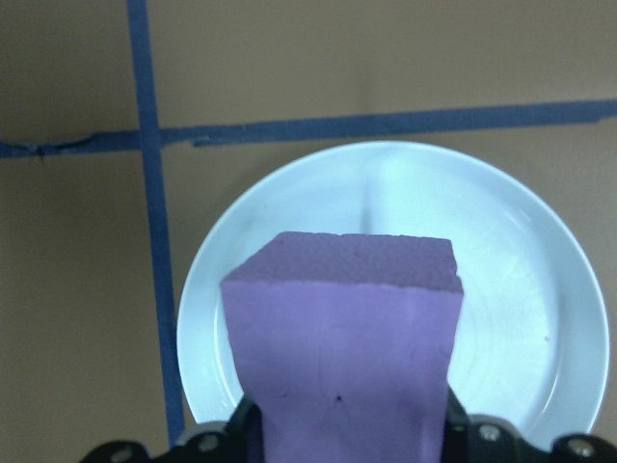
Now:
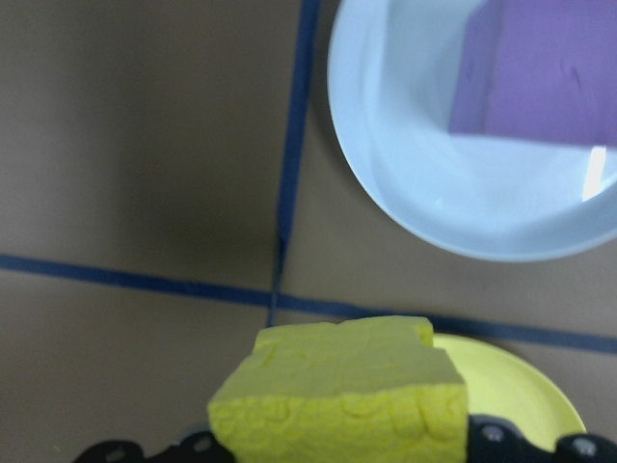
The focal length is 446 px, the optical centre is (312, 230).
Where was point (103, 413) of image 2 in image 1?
out of view
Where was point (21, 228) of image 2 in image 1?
out of view
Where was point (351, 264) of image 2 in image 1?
out of view
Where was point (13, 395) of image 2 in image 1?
out of view
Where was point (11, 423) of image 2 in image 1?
out of view
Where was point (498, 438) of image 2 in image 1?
on the gripper
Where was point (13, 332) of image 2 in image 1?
out of view
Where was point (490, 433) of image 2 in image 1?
on the gripper
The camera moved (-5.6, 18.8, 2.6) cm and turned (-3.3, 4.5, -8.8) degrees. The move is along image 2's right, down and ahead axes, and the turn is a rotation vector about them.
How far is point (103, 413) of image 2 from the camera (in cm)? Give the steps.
In image 1: out of view, so can't triangulate
Depth ≈ 28.8 cm
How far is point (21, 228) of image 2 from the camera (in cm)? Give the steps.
In image 1: out of view, so can't triangulate
Depth ≈ 26.8 cm
